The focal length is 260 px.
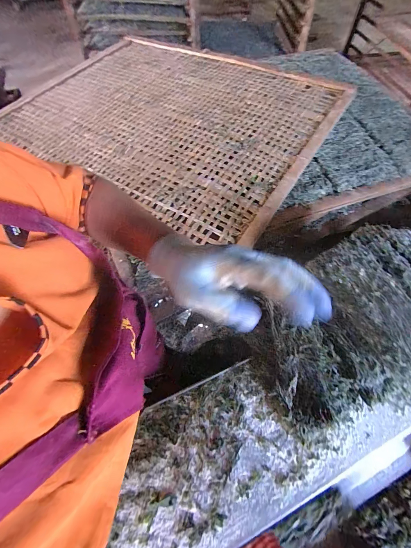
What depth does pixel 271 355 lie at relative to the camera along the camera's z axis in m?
0.505

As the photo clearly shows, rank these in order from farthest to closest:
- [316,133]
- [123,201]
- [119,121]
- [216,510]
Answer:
[119,121], [316,133], [216,510], [123,201]

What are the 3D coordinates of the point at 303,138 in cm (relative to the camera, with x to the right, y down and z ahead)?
(26.8, -37.3, 65.9)

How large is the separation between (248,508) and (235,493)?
2.7cm

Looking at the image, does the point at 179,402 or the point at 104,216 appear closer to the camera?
the point at 104,216

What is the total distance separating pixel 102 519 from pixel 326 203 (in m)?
0.690

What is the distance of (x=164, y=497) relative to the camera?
44.8 centimetres

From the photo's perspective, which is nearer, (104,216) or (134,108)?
(104,216)

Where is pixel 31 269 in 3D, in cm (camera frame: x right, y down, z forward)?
(-15.2, -0.7, 24.3)

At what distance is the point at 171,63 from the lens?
0.911 meters

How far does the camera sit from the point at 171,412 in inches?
19.50

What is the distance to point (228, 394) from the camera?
0.504 metres

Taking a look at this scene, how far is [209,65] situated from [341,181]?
2.171 feet

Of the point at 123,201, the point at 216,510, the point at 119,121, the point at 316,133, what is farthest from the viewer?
the point at 119,121

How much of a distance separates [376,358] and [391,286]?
12.9cm

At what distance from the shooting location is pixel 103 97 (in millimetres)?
854

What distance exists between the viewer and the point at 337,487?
0.449 meters

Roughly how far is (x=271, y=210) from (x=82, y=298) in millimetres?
433

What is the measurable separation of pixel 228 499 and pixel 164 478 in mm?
103

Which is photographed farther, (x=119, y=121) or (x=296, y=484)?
(x=119, y=121)

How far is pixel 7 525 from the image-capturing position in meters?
0.180

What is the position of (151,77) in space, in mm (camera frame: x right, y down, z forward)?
(-192, -722, 890)

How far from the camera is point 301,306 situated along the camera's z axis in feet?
0.653
